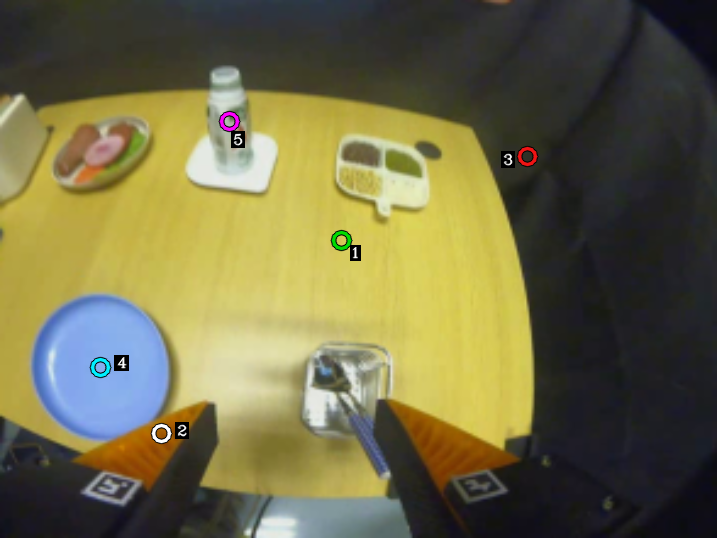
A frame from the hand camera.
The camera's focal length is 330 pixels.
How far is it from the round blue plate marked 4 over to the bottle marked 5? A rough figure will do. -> The bottle marked 5 lies at a distance from the round blue plate marked 4 of about 403 millimetres.
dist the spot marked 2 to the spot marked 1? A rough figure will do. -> In the real scene, the spot marked 2 and the spot marked 1 are separated by 387 millimetres, point to point.
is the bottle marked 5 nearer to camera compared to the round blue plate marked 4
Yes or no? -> No
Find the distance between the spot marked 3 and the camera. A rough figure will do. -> Relative to the camera, the spot marked 3 sits at a depth of 652 millimetres.
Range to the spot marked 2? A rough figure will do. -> Seen from the camera, the spot marked 2 lies at a depth of 91 millimetres.
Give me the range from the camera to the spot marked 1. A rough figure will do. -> The depth of the spot marked 1 is 457 millimetres.
